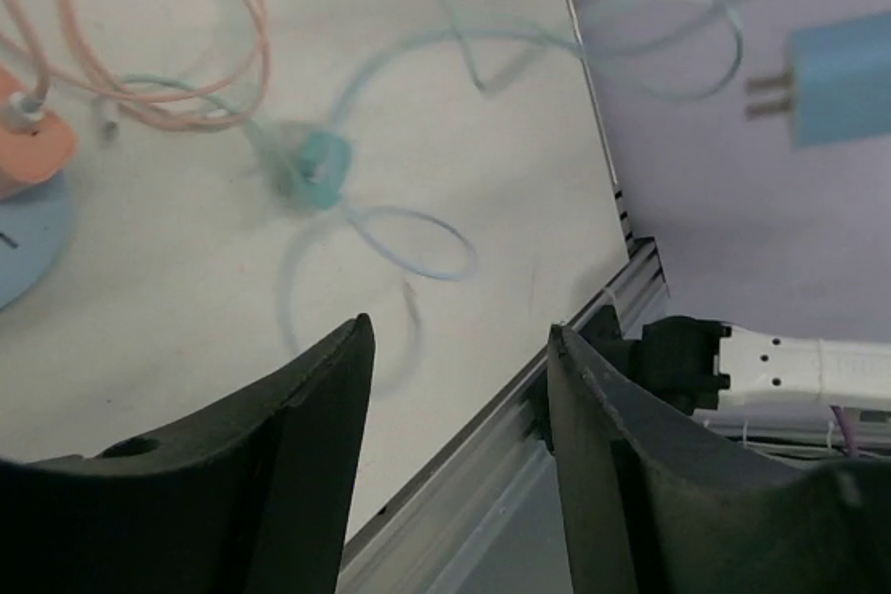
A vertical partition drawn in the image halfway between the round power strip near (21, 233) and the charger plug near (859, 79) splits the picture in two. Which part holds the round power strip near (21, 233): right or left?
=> Left.
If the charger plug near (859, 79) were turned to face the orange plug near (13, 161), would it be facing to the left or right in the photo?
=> Left.
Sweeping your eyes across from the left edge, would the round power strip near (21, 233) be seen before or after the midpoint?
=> Before.
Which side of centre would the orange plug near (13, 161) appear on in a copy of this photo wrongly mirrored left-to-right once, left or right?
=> Right.
